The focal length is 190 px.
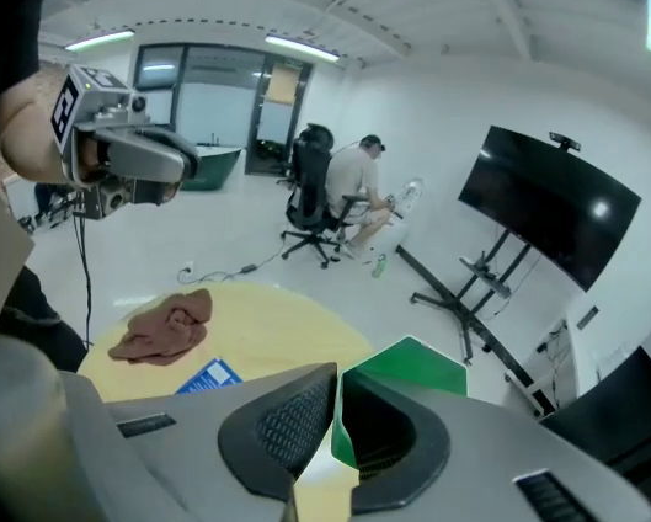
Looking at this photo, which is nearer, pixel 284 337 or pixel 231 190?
pixel 284 337

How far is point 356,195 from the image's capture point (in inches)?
92.50

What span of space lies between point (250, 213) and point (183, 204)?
1.41m

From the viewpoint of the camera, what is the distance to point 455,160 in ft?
8.78

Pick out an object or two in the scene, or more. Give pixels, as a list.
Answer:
- brown cloth (164,323)
- green packet (422,369)

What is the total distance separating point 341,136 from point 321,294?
590.4cm

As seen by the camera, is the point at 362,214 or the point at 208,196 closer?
the point at 362,214

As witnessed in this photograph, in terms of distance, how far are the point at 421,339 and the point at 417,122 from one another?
13.862ft

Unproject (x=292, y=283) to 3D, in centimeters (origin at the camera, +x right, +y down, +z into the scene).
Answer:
(-41.1, 27.9, 225.2)

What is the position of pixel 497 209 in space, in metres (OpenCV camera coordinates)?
(2.029, -0.641, 1.684)

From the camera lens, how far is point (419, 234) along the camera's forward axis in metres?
3.45

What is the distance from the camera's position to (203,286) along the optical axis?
1.886 feet

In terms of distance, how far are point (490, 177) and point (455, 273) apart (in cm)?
168.0

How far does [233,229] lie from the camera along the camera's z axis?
2.90 meters

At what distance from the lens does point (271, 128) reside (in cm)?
575.8

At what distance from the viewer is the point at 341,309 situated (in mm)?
2121

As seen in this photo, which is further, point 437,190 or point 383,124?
point 383,124

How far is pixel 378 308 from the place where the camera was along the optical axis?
2.31 meters
